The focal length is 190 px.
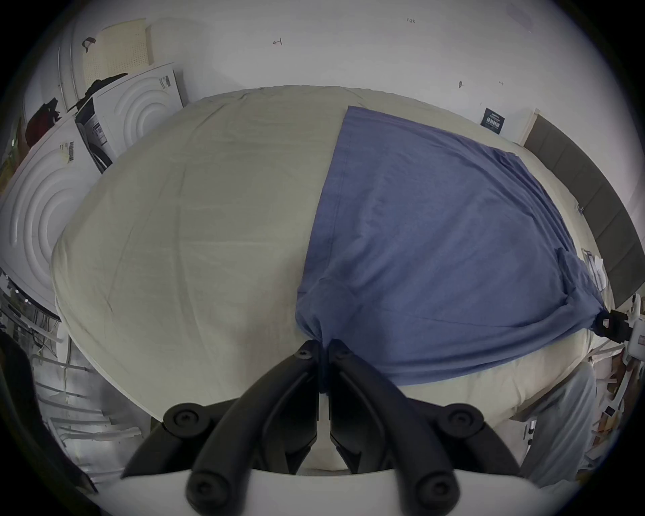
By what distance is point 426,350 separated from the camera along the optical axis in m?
0.137

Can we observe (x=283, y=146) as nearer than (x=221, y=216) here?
No

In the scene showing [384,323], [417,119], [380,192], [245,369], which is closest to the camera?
[245,369]

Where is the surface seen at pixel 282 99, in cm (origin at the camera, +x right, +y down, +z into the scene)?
(-12.5, -49.2, 44.7)

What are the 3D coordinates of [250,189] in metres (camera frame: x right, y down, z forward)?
(-0.086, -0.082, 0.207)

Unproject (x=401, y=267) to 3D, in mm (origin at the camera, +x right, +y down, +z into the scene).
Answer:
(74, 8, 170)

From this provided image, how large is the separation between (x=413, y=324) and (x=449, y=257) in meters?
0.089

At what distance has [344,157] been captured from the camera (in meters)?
0.243

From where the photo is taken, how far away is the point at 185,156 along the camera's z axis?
0.868 feet

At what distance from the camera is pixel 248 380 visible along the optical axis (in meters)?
0.112

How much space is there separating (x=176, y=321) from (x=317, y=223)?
0.159 meters

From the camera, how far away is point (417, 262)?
0.173 metres

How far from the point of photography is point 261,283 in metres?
0.149

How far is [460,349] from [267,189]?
0.263m

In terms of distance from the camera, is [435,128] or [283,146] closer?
[283,146]

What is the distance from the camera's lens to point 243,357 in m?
0.120

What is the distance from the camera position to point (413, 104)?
0.532 meters

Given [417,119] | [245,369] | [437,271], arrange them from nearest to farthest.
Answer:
[245,369]
[437,271]
[417,119]

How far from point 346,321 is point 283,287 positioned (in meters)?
0.057

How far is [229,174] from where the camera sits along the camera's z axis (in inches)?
8.83

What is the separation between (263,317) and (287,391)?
7.7 centimetres

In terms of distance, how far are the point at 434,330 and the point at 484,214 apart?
206 mm
